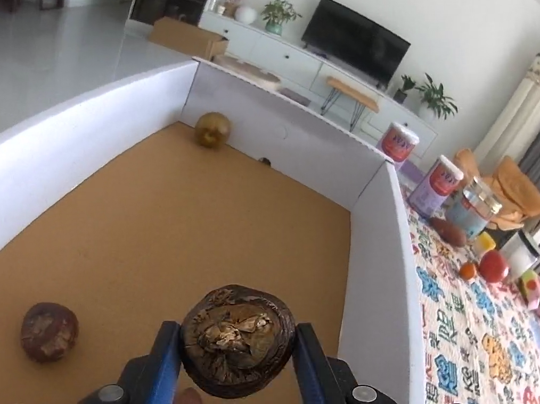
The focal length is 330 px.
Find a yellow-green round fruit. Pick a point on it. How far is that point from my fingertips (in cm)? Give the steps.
Where the fingertips would meet: pixel (233, 332), depth ≈ 13.1 cm
Yellow-green round fruit: pixel (213, 126), depth ≈ 39.6 cm
Ahead = object depth - fingertip depth = 39.6 - 13.1 = 26.5 cm
Right of the fingertips ≈ -2.6 cm
Down from the fingertips ≈ -18.7 cm
Straight-line distance = √(ahead² + right² + down²) = √(26.5² + (-2.6)² + (-18.7)²) = 32.5 cm
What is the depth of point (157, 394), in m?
0.077
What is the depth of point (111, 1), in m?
3.249
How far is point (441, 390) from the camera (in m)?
0.287
